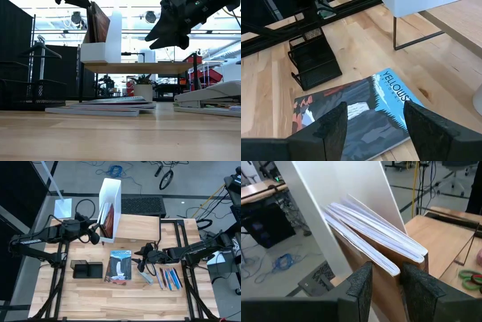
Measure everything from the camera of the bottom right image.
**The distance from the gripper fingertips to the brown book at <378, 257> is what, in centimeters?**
1.1 cm.

